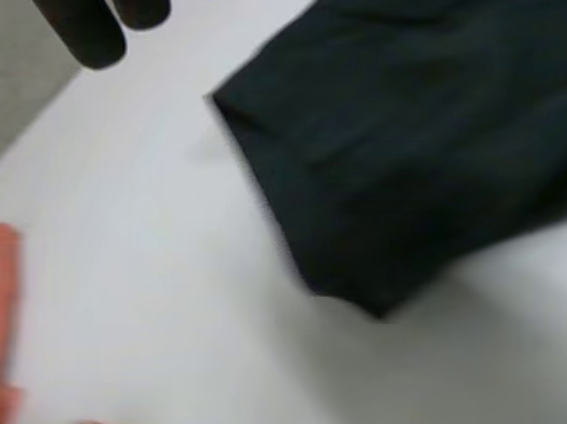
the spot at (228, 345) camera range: 31.8 cm
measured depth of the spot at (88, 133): 55.9 cm
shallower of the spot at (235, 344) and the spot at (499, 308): the spot at (499, 308)
